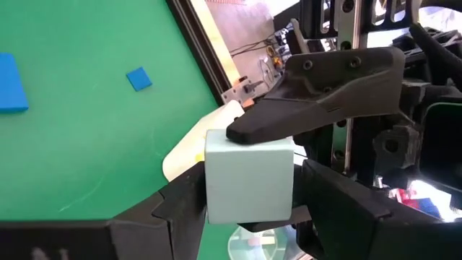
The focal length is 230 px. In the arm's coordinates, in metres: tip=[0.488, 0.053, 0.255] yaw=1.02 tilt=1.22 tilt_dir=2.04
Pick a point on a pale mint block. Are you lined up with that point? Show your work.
Pale mint block: at (248, 177)
Going straight down, the gripper lands at: (41, 229)
Error right in the image ≈ -0.021 m (as if seen from straight overhead; perspective puts the point's pixel right of the landing spot)
Error up in the image ≈ -0.010 m (as if seen from straight overhead; perspective puts the point's pixel above the landing spot)
Image right, in the arm's axes = (cos(yaw), sin(yaw)) = (cos(1.02), sin(1.02)) = (0.523, 0.852)
Image up, in the arm's axes = (-sin(yaw), cos(yaw)) = (-0.852, 0.523)
Move = error right · image right + error up · image up = -0.021 · (0.523, 0.852) + (-0.010) · (-0.852, 0.523) = (-0.002, -0.023) m
New position = tip + move = (0.488, 0.053) + (-0.002, -0.023) = (0.486, 0.030) m
Distance to move = √((-0.002)² + (-0.023)²) = 0.023 m
Lined up (within 0.02 m)? 0.023 ≥ 0.02, so no
